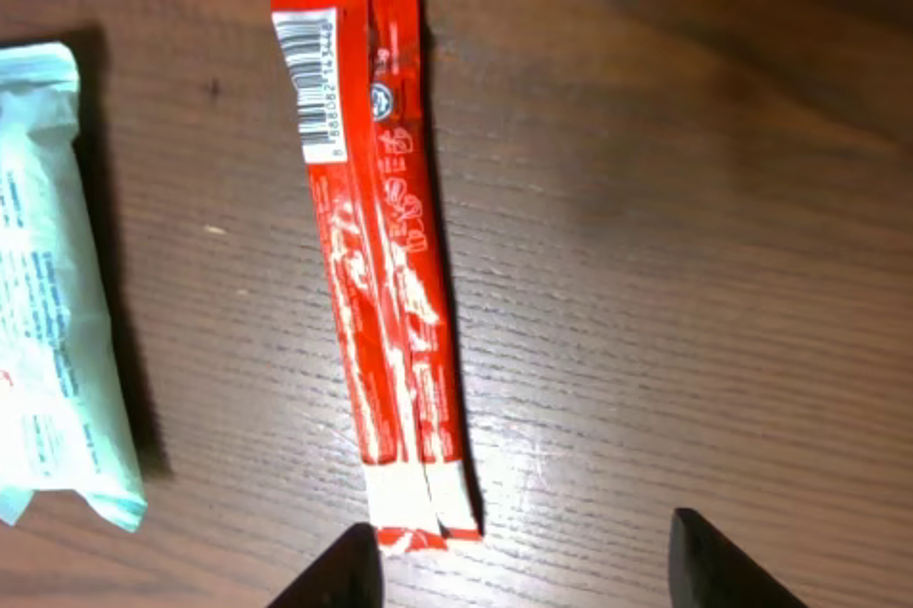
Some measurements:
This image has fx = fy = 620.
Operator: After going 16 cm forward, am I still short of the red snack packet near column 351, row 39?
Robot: no
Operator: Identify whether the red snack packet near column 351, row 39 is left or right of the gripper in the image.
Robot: left
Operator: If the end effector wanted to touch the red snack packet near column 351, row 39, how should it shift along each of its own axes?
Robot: 3.6 cm left / 7.5 cm up / 8.1 cm forward
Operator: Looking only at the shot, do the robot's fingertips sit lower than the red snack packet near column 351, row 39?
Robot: yes
